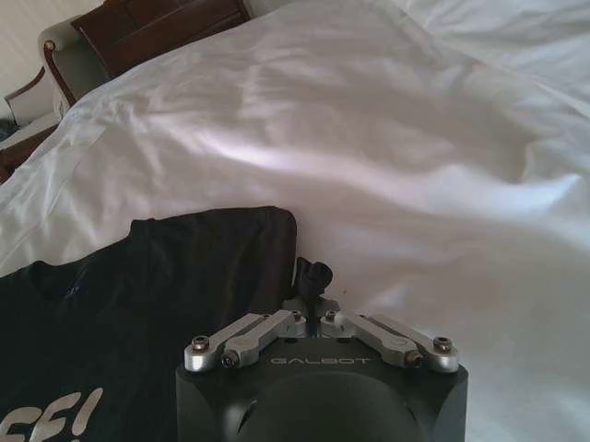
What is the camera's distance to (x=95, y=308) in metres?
0.37

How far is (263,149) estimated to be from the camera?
450 millimetres

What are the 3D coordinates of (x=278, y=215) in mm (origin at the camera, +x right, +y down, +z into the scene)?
(-12, -8, 357)

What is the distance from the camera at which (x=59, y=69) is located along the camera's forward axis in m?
2.44

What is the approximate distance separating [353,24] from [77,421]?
0.76 metres

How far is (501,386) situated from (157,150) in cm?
60.1

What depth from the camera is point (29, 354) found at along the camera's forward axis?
355 mm

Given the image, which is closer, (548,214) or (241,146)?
(548,214)

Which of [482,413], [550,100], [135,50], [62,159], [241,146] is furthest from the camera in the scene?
[135,50]

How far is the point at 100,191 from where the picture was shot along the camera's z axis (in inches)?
23.28

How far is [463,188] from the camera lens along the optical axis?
0.921 feet

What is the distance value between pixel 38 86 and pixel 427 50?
360.2 cm

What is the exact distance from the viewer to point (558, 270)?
21.4 centimetres

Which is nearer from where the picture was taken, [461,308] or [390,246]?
[461,308]

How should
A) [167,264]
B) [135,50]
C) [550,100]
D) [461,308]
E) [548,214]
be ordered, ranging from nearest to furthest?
[461,308] < [548,214] < [550,100] < [167,264] < [135,50]

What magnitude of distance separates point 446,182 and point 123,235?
14.96 inches

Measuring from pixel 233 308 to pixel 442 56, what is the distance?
41.9 cm

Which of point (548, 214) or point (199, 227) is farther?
point (199, 227)

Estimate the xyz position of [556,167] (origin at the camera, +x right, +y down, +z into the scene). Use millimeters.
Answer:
(185, -40, 250)

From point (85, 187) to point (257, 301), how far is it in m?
0.49

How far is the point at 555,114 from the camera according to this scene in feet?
0.98

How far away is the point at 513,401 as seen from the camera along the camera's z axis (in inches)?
6.76

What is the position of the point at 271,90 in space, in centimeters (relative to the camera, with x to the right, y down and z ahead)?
(-3.0, -20.7, 56.0)
